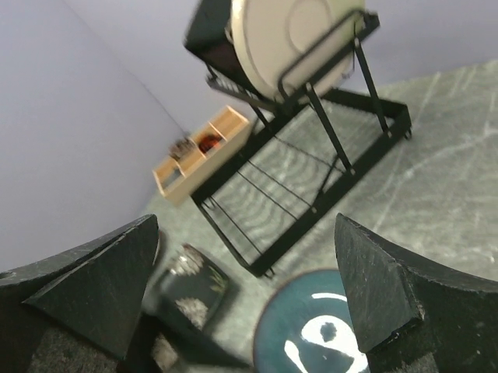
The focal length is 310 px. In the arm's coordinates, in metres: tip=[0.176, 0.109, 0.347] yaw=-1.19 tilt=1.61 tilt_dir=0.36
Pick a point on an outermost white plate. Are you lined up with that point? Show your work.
Outermost white plate: pixel (274, 31)
Going straight down, the gripper lands at: (398, 367)
Gap right in the picture ≈ 0.009 m, after correcting for the viewing angle (in raw pixels, the point is left of the landing spot)
Gap up in the picture ≈ 0.301 m
Picture right, in the arm's axes = (cos(yaw), sin(yaw)) = (cos(-1.19), sin(-1.19)) = (0.372, -0.928)
Picture up, in the arm's axes = (-sin(yaw), cos(yaw)) = (0.928, 0.372)
Move = gap right * picture right + gap up * picture up = 0.009 * (0.372, -0.928) + 0.301 * (0.928, 0.372) = (0.283, 0.104) m
Goal = tip + move = (0.176, 0.109) + (0.283, 0.104) = (0.459, 0.213) m
Length of the move = sqrt(0.283^2 + 0.104^2) = 0.302 m
Lined up (within 0.02 m)? 0.302 >= 0.02, so no
